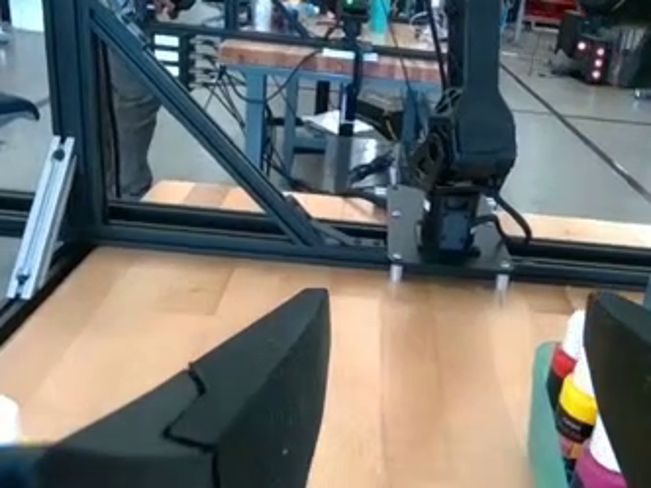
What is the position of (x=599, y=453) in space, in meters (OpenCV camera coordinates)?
(0.135, 0.104, 0.305)

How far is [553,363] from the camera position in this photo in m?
0.395

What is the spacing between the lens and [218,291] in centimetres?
59.1

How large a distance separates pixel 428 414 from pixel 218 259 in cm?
28.2

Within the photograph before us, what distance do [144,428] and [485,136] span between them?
0.556 m

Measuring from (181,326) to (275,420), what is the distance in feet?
1.569

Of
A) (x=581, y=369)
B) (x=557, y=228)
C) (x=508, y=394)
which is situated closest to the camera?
(x=581, y=369)

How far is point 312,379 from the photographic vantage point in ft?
0.307

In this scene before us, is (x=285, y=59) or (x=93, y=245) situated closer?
(x=93, y=245)

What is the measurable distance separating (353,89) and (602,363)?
5.780 ft

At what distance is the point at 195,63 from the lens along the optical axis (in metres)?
1.924

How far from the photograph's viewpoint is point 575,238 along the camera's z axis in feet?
2.457

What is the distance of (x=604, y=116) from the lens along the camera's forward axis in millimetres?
4851

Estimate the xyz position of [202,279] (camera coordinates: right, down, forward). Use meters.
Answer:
(-0.111, 0.032, 0.612)

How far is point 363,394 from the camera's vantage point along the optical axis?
0.471 metres

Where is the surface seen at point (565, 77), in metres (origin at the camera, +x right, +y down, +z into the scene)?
(2.380, -1.653, 6.005)

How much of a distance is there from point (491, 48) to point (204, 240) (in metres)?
0.334

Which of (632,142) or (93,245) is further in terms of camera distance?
(632,142)

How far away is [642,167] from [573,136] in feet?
1.931

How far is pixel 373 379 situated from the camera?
0.486 meters

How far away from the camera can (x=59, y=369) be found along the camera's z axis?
484 mm

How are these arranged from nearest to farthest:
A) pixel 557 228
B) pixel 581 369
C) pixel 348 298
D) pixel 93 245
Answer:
pixel 581 369
pixel 348 298
pixel 93 245
pixel 557 228

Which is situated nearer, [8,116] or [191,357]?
[191,357]
